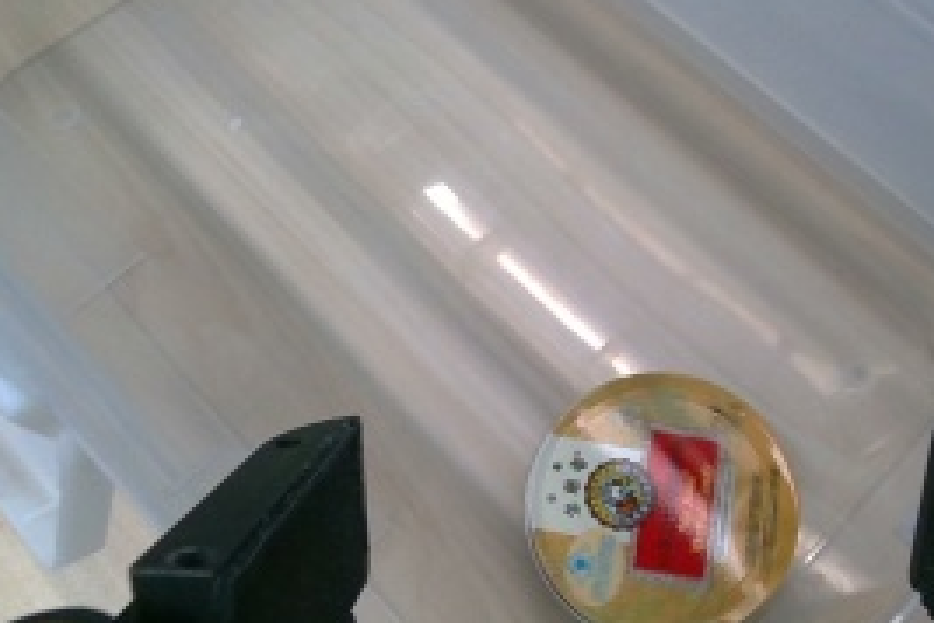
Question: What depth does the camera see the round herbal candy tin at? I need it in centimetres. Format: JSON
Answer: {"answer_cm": 20.0}

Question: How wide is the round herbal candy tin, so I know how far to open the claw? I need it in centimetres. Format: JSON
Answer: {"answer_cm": 7.0}

